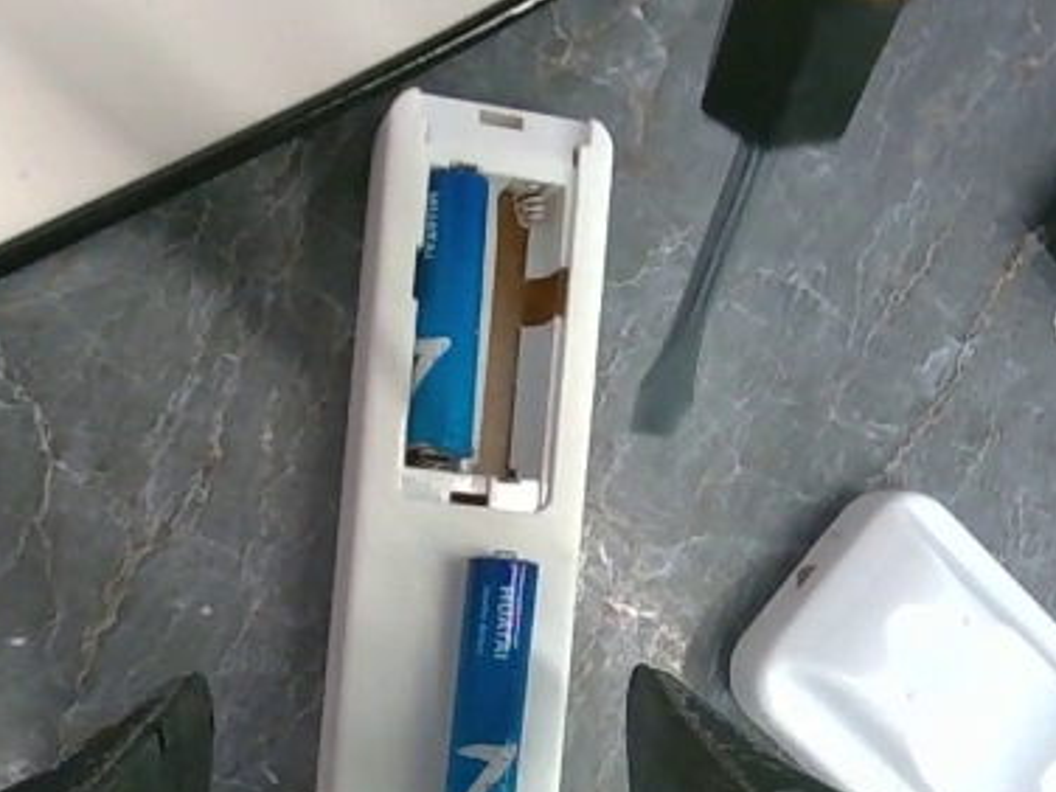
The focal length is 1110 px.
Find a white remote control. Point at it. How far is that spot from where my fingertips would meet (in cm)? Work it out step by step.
Where the fingertips would meet: at (415, 705), depth ≈ 14.9 cm
White remote control: at (459, 588), depth ≈ 16.4 cm
Forward = object depth - fingertip depth = 16.4 - 14.9 = 1.5 cm
Right of the fingertips ≈ 0.6 cm
Down from the fingertips ≈ -1.5 cm
Total distance = √(forward² + right² + down²) = √(1.5² + 0.6² + (-1.5)²) = 2.2 cm
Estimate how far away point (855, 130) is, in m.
0.20
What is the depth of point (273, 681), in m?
0.18
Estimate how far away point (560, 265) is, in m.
0.17
